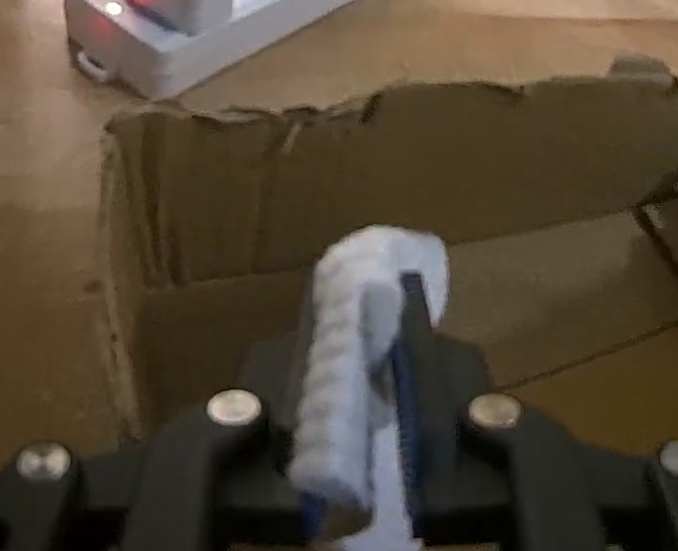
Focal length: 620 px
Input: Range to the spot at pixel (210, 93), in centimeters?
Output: 24.1 centimeters
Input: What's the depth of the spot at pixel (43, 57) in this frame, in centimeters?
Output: 23.2 centimeters
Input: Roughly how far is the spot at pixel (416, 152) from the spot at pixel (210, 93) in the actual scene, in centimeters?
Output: 11.1 centimeters
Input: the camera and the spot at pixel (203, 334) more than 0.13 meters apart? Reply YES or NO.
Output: YES
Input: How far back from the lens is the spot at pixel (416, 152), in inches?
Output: 6.6 inches
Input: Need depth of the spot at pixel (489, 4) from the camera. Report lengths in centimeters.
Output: 33.7 centimeters
